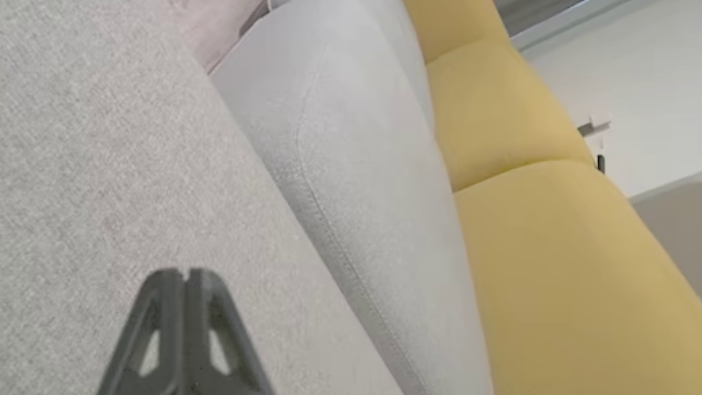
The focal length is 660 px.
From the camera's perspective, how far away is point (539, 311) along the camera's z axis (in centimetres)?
123.7

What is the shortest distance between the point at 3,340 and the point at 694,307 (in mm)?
1206

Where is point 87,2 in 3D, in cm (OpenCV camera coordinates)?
(-11.1, -8.5, 27.0)

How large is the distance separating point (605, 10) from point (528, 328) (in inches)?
100.96

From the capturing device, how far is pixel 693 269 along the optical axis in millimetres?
1669

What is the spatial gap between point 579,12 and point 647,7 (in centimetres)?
37.5

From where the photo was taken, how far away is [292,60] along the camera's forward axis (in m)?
0.93

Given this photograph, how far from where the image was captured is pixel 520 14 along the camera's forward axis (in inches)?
144.54

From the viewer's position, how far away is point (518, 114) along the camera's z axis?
6.568 feet

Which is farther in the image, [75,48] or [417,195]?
[417,195]

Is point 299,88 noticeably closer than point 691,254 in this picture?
Yes

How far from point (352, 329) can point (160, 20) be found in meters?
0.22

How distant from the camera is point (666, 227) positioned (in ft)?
6.04

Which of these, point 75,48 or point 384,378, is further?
point 384,378

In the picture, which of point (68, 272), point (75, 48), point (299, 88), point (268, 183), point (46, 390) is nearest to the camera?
point (46, 390)

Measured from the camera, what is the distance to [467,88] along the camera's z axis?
2.35 meters

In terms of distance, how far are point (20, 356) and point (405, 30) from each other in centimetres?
212.5

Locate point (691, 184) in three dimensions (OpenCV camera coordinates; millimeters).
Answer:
(851, -28, 1952)

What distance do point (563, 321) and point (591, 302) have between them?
0.198ft

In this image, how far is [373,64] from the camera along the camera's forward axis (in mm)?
1186

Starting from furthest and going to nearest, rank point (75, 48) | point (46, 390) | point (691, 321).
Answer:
point (691, 321) → point (75, 48) → point (46, 390)

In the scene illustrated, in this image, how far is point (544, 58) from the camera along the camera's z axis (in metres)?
3.21

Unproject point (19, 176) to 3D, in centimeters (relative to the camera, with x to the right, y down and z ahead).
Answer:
(-9.5, -0.7, 17.8)
